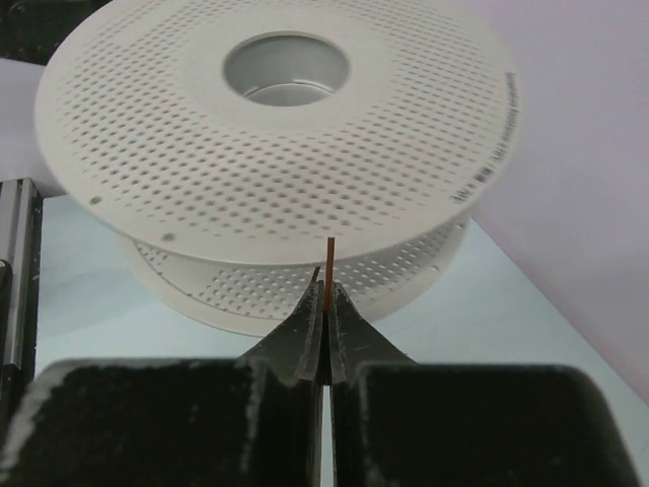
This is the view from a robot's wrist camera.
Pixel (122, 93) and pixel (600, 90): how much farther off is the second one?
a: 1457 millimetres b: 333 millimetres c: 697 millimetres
b
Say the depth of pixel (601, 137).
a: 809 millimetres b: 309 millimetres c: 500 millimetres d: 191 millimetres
c
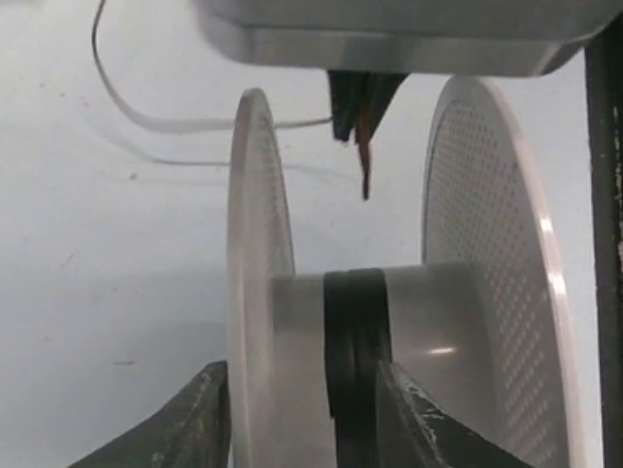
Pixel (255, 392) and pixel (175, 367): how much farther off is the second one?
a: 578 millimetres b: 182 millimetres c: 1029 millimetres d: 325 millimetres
b
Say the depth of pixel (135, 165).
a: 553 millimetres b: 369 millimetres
b
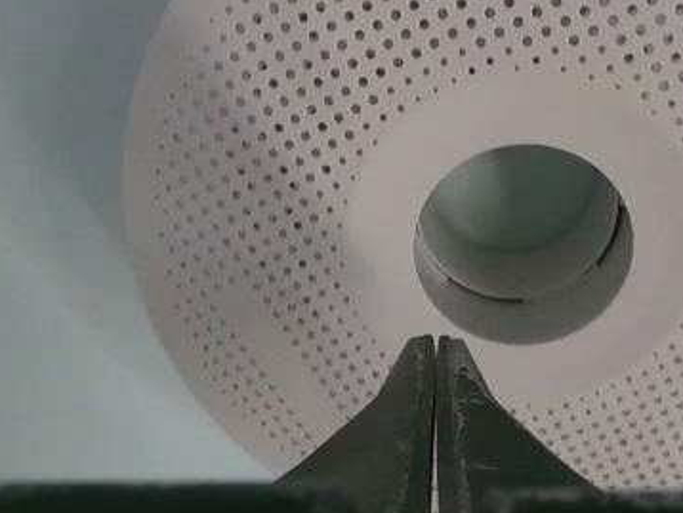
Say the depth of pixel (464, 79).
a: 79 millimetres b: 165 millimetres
b
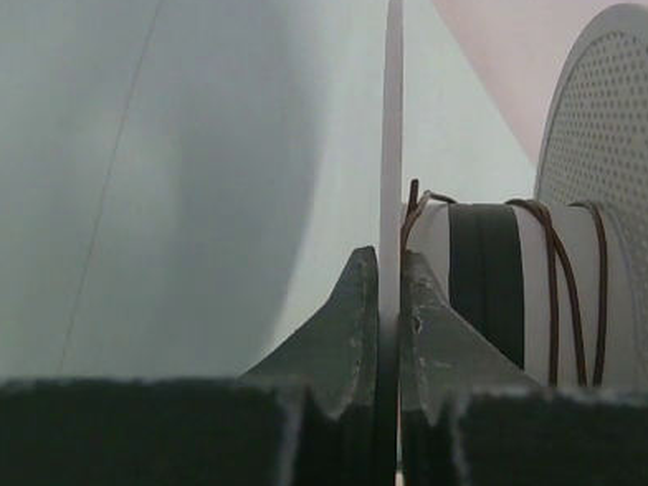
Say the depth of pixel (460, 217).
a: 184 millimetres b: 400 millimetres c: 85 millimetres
a
